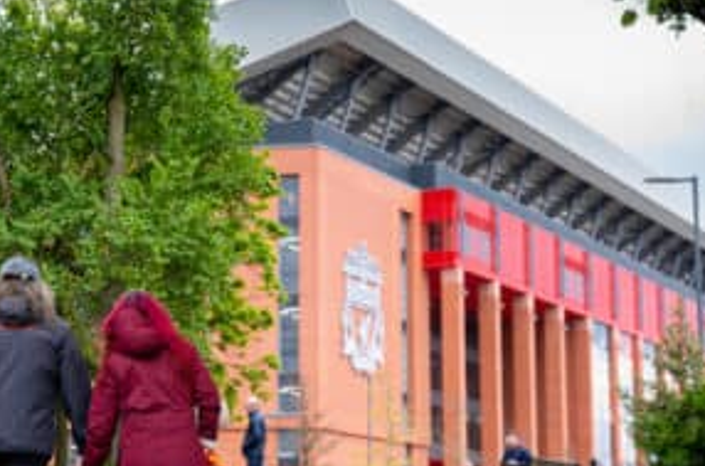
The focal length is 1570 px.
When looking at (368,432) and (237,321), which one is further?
(368,432)

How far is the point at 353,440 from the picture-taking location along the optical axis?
232ft

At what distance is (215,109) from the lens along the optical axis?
31948mm

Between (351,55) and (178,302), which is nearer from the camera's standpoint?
(178,302)

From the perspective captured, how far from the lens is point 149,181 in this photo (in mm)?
31330

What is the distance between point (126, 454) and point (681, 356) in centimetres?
3509

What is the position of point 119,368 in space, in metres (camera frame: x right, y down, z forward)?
(-1.16, 0.68, 7.77)

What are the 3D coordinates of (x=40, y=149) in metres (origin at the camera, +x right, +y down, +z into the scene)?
(-6.25, -1.68, 31.16)

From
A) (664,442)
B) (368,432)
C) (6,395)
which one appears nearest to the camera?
(6,395)

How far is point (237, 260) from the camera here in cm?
3223

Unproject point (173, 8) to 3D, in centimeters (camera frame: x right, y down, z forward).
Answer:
(-353, -445, 3094)

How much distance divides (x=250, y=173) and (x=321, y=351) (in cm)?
3709

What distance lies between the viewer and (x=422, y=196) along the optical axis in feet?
264

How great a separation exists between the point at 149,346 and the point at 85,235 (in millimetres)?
21794

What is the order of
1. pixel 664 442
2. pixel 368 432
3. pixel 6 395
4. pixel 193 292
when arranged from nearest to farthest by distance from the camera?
pixel 6 395, pixel 664 442, pixel 193 292, pixel 368 432

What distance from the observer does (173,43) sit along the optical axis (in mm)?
31022

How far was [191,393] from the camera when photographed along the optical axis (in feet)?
25.8

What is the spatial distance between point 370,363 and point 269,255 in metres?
38.9

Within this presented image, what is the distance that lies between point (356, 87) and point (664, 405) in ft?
170

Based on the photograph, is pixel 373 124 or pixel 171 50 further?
pixel 373 124

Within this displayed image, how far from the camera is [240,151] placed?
107 ft

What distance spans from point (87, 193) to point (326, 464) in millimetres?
39120

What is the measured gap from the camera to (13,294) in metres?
7.84
